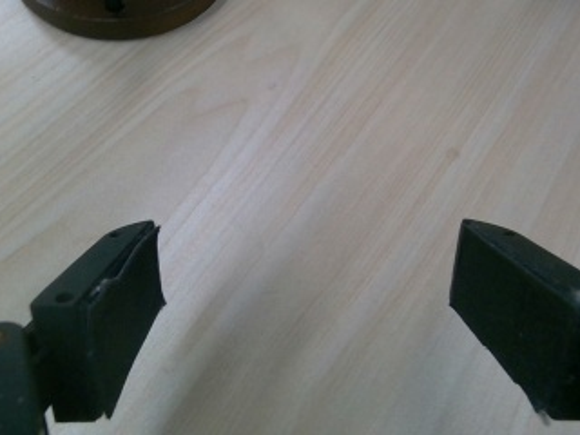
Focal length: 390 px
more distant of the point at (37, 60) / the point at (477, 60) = point at (477, 60)
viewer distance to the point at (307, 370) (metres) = 0.135
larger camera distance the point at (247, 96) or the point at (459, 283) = point at (247, 96)
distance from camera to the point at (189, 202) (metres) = 0.152
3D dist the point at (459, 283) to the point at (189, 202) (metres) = 0.099
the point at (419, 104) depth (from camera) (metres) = 0.181
